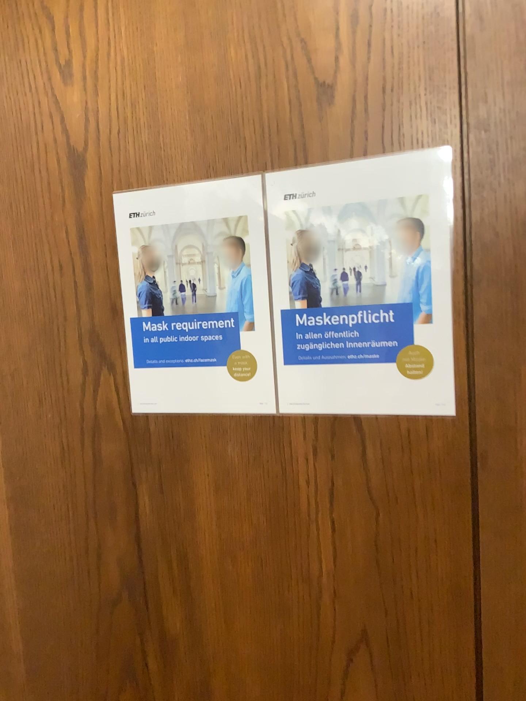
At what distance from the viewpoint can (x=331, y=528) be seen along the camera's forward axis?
0.73 metres

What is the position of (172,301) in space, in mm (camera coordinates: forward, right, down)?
(769, -117, -55)

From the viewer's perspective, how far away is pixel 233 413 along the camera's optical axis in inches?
29.8

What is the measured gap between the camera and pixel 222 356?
757 millimetres

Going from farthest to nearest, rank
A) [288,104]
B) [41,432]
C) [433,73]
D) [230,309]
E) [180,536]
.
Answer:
[41,432]
[180,536]
[230,309]
[288,104]
[433,73]

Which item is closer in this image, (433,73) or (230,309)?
(433,73)

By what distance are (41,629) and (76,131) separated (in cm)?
75

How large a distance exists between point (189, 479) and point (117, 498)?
118mm

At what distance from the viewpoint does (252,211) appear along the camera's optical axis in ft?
2.37

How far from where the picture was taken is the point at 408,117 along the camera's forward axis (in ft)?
2.14

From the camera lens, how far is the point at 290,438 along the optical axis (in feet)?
2.41

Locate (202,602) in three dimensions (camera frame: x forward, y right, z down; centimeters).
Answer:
(80, -8, 36)

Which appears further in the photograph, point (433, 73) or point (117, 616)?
point (117, 616)

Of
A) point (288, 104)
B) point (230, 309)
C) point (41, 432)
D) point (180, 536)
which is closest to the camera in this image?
point (288, 104)

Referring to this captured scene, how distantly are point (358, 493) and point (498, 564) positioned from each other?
6.8 inches

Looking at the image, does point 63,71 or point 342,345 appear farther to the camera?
point 63,71

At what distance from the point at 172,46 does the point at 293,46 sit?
6.2 inches

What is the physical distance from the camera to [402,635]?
72 centimetres

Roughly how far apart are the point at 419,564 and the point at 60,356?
21.9 inches

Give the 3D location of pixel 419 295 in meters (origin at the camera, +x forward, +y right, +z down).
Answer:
(0.66, 0.18, -0.05)

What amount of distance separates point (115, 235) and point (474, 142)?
0.46 m

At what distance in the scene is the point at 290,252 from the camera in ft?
2.34

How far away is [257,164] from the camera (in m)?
0.71
